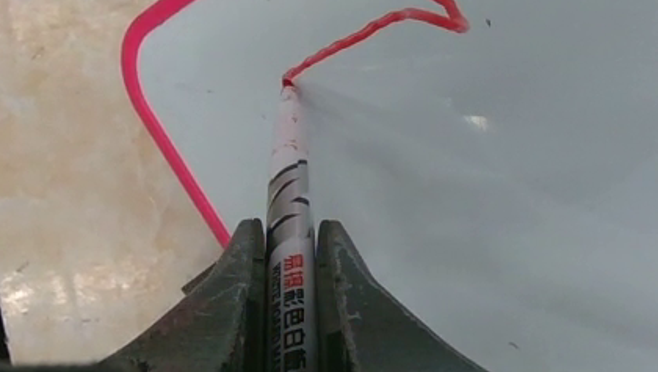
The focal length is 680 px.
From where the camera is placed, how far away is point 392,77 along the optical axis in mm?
169

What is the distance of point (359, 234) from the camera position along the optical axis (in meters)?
0.20

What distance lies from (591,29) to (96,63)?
0.577 feet

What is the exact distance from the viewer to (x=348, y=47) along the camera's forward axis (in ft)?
0.56

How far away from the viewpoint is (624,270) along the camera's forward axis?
0.539 ft

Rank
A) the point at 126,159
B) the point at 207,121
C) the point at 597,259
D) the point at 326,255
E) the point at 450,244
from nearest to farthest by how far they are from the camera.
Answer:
1. the point at 326,255
2. the point at 597,259
3. the point at 450,244
4. the point at 207,121
5. the point at 126,159

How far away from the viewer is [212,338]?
85 millimetres

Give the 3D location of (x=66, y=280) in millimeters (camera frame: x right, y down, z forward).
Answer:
(-101, 36, 260)

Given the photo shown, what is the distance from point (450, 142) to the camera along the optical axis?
170mm

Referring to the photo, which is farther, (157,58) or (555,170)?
(157,58)

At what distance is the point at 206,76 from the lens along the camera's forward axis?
0.658ft

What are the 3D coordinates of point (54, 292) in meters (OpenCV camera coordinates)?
(-0.106, 0.041, 0.261)

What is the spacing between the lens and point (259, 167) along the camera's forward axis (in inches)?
8.26

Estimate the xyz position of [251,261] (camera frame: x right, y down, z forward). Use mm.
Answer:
(-13, 12, 114)

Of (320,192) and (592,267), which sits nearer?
(592,267)

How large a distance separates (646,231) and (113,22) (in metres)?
0.19

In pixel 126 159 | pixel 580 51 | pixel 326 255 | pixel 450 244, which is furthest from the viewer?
pixel 126 159

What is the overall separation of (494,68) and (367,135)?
42 millimetres

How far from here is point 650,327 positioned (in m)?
0.17

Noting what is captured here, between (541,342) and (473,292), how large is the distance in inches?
0.88

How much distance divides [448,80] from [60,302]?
18.0cm

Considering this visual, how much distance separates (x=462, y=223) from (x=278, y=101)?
61mm
